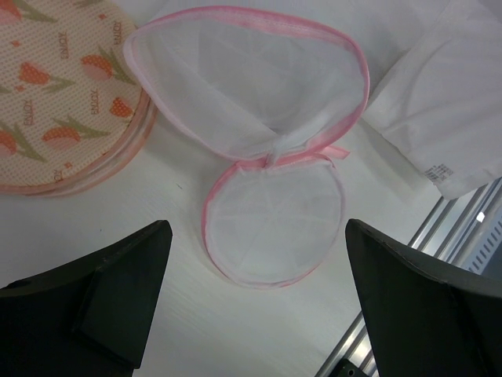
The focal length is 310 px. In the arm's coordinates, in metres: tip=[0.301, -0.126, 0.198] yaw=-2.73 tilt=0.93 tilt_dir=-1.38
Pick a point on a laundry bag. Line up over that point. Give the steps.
Laundry bag: pixel (265, 86)
Going straight down, the gripper lands at: (212, 212)
Gap right in the picture ≈ 0.062 m
Gap up in the picture ≈ 0.138 m
Picture right, in the arm's axes = (cos(yaw), sin(yaw)) = (cos(-2.73), sin(-2.73)) = (-0.916, -0.400)
Picture up, in the arm's axes = (-sin(yaw), cos(yaw)) = (0.400, -0.916)
Move = gap right × picture right + gap up × picture up = 0.062 × (-0.916, -0.400) + 0.138 × (0.400, -0.916) = (-0.002, -0.151) m
Target = tip + move = (0.301, -0.126) + (-0.002, -0.151) = (0.299, -0.277) m
Distance to move = √((-0.002)² + (-0.151)²) = 0.151 m
Already lined up (within 0.02 m)? 0.151 ≥ 0.02, so no
